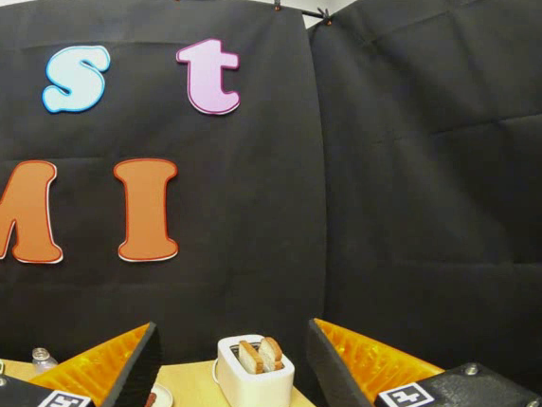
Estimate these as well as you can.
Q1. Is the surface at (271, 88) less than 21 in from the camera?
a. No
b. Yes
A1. a

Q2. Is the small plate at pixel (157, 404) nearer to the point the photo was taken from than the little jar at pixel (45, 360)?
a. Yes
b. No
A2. b

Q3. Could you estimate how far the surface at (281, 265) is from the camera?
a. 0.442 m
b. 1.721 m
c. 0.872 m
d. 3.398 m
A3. c

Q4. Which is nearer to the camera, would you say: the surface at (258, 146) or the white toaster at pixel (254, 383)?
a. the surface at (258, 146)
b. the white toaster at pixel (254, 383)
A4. b

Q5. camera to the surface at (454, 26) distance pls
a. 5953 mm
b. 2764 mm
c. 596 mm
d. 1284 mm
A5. c

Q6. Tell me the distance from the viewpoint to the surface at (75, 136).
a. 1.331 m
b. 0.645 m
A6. b

